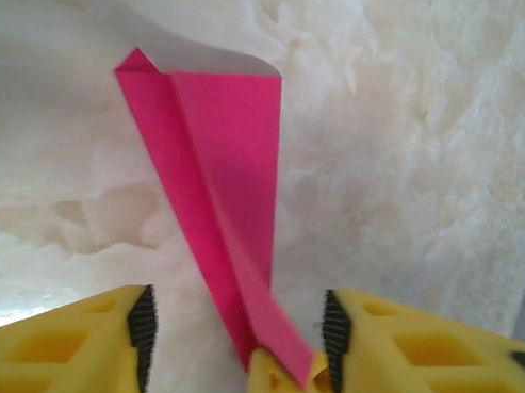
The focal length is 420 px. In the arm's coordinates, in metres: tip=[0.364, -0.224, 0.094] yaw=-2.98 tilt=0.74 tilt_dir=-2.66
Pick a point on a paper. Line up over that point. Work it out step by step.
Paper: pixel (209, 125)
Where the gripper would land: (98, 209)
Offset right in the picture: about 0.048 m
Offset up in the picture: about 0.026 m
Picture right, in the arm's axes = (cos(yaw), sin(yaw)) = (cos(-2.98), sin(-2.98)) = (-0.987, -0.161)
Picture up, in the arm's axes = (-sin(yaw), cos(yaw)) = (0.161, -0.987)
Move = offset right * picture right + offset up * picture up = 0.048 * (-0.987, -0.161) + 0.026 * (0.161, -0.987) = (-0.043, -0.033) m
New position = tip + move = (0.364, -0.224) + (-0.043, -0.033) = (0.321, -0.257) m
Length of the move = sqrt((-0.043)^2 + (-0.033)^2) = 0.054 m
Lined up before moving (within 0.02 m)? 0.054 >= 0.02, so no
